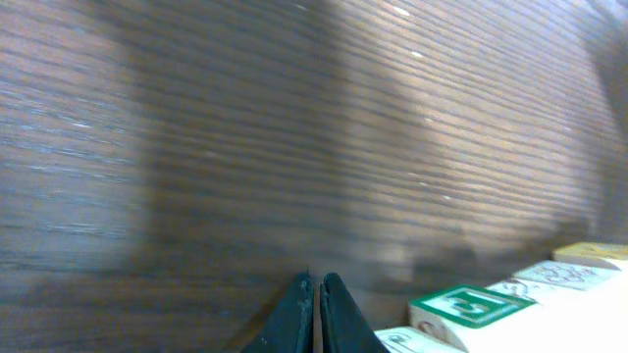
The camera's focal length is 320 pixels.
I'm trying to tell which is farther from the camera, the point at (65,70) or the point at (532,320).
the point at (532,320)
Where along the depth axis is the point at (115,328), counting from the camera? Round it. Say it as you would aloud.
eight centimetres
camera to the point at (42,135) distance pls
Round it. Say it as you would aloud.
seven centimetres
In three-dimensional space, how far apart are the point at (532,320) and the point at (42,135)? Round it. Say it as you would aloud.
fourteen centimetres
How do the point at (380,226) and the point at (8,248) compare, which is closer to the camera?
the point at (8,248)
How far away from the viewer does the point at (535,55) sit? Round it. Say it as you would aloud.
sixteen centimetres
Q: distance between the point at (115,328) and the point at (380,226)? Round it. Say it as you would aloud.
eight centimetres
